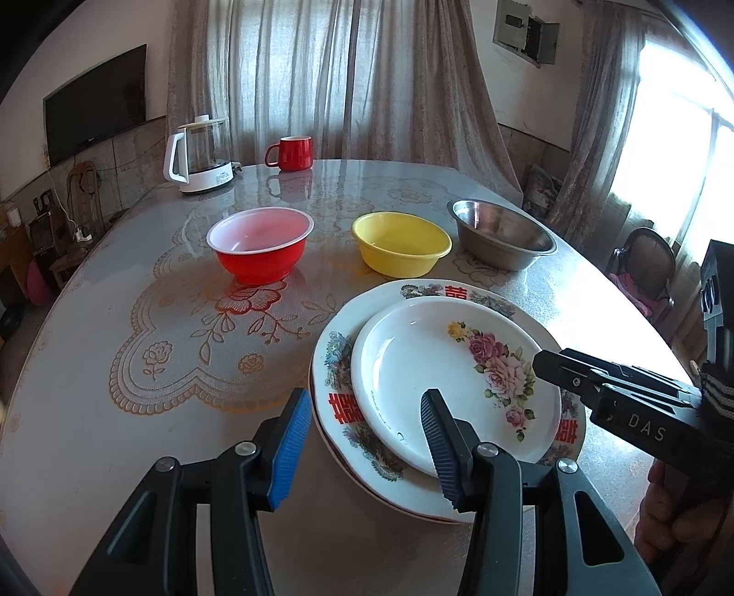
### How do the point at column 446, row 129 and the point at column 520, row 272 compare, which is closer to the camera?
The point at column 520, row 272

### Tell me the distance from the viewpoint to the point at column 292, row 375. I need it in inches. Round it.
~8 in

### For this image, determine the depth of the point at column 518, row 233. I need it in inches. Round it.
~15 in

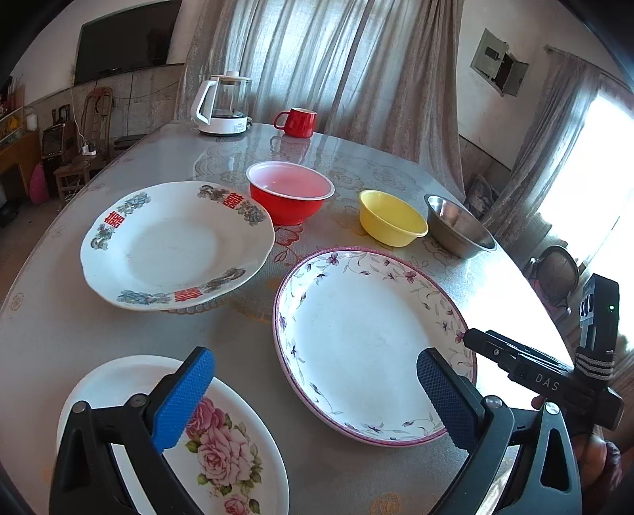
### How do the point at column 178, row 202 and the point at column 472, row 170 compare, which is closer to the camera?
The point at column 178, row 202

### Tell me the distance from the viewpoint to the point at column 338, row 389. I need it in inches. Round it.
~7 in

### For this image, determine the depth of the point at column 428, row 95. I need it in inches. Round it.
~51 in

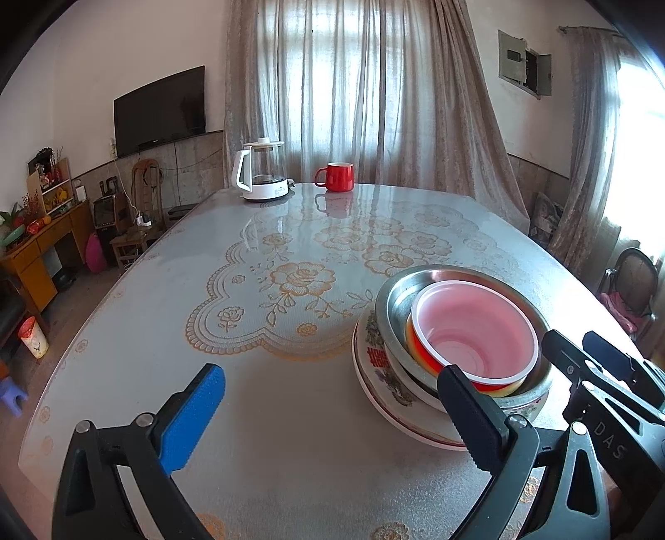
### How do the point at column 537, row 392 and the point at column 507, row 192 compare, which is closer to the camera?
The point at column 537, row 392

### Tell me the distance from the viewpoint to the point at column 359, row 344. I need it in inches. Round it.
~8 in

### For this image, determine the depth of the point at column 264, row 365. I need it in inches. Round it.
~9 in

